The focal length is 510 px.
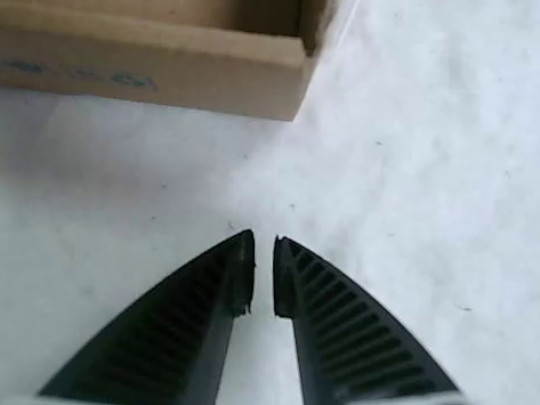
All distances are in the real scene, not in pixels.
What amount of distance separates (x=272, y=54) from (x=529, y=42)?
105mm

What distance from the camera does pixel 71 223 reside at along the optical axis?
16.4 cm

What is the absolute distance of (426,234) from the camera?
16.3 cm

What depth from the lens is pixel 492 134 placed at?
166mm

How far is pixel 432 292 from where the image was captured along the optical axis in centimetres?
16.2

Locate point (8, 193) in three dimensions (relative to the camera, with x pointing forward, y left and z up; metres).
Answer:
(0.166, 0.082, 0.003)

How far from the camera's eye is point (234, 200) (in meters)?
0.164

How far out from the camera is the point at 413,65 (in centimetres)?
16.7

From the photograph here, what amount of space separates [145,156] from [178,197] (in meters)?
0.017

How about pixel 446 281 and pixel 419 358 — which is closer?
pixel 419 358

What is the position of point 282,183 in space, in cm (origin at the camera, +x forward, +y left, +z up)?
(16.4, -0.4, 0.6)

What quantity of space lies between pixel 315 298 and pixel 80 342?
0.087 metres

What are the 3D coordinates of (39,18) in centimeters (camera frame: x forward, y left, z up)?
(10.5, 4.6, 3.7)

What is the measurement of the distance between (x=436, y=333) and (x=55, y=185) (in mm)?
129

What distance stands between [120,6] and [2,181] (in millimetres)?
67

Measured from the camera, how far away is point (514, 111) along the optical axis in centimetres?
16.6

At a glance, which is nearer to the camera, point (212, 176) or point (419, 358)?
point (419, 358)

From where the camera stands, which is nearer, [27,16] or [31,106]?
[27,16]

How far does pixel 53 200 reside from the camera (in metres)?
0.165

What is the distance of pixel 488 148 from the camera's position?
0.543ft
